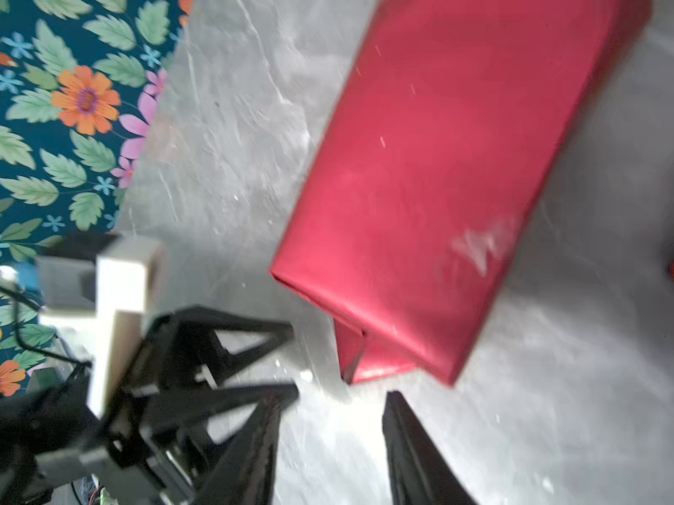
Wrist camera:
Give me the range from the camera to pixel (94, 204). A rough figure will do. 54 cm
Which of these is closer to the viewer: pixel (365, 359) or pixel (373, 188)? pixel (373, 188)
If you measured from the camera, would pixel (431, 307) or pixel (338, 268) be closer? pixel (431, 307)
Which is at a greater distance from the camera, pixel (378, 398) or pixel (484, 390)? pixel (378, 398)
